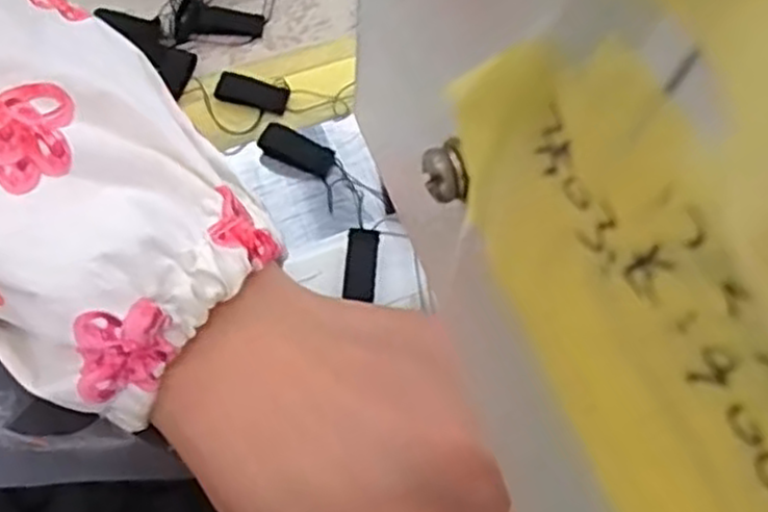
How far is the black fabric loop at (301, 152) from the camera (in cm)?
27.1
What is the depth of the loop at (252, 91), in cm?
28.0
